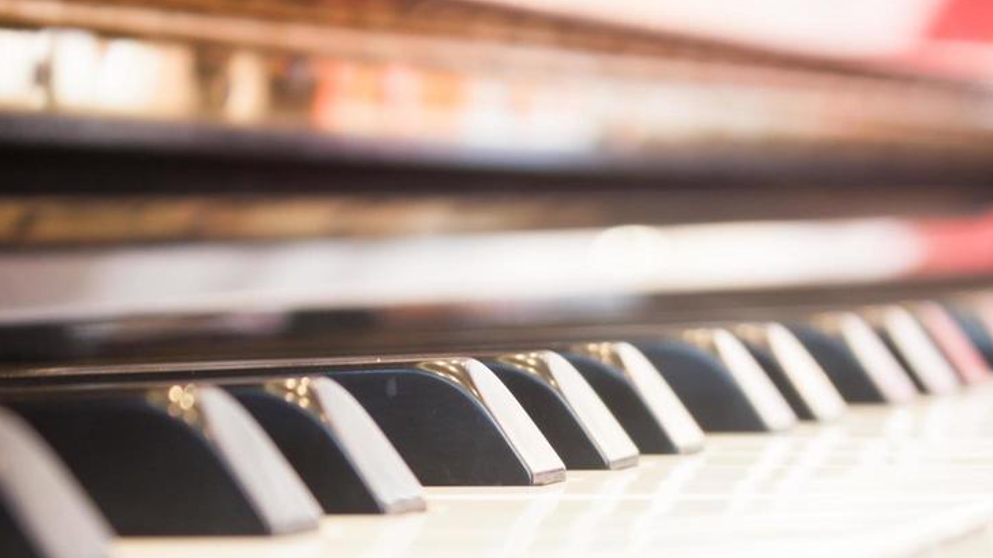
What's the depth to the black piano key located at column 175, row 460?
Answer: Around 67.2 centimetres.
